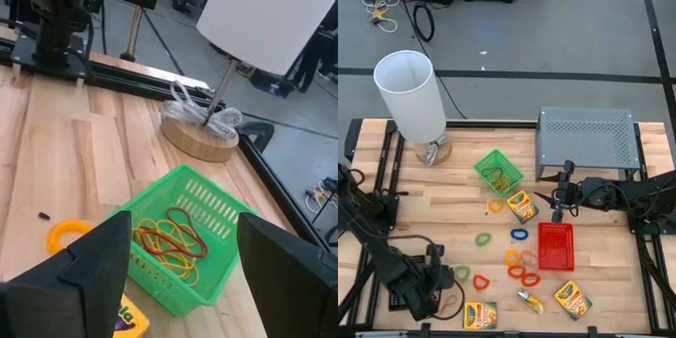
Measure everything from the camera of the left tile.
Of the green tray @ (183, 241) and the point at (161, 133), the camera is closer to the green tray @ (183, 241).
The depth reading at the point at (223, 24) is 16 in.
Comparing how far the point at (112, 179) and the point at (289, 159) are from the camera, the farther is the point at (289, 159).
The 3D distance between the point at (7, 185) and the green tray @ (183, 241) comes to 8 in.
